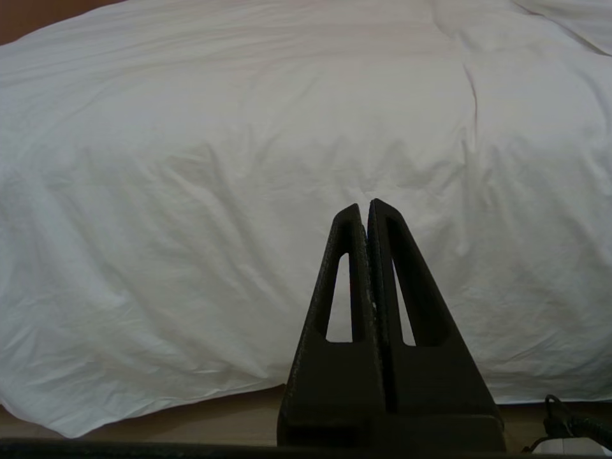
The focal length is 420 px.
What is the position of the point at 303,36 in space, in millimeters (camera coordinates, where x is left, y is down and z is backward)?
(3, -354, -769)

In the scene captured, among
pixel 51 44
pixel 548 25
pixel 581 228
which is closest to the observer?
pixel 581 228

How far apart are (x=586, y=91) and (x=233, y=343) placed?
22.01 inches

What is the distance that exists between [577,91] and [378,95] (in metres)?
0.241

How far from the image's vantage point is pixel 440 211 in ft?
1.615

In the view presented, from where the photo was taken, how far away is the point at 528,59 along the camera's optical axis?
0.555 meters

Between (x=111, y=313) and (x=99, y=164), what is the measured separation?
0.645 feet

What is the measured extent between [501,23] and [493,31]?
0.154 feet

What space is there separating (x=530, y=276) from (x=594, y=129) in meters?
0.186

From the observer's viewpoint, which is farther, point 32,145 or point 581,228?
point 32,145

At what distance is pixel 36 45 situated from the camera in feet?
2.681

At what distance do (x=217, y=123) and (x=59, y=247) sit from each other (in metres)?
0.258

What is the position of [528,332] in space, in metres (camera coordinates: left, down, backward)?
(-0.294, 0.136, -0.531)

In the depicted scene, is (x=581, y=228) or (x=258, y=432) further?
(x=258, y=432)

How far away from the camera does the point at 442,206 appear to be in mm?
491

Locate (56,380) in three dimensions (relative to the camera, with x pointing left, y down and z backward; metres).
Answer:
(0.354, 0.215, -0.605)

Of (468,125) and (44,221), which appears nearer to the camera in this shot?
(468,125)

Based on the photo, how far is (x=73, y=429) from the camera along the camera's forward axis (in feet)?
2.037

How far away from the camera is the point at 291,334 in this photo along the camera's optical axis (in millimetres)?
549

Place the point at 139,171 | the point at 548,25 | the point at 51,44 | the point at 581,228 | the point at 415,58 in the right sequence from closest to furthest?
the point at 581,228 → the point at 139,171 → the point at 415,58 → the point at 548,25 → the point at 51,44

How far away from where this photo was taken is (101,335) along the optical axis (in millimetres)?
572

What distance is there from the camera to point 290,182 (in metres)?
0.511

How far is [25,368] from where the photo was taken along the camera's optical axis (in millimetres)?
593
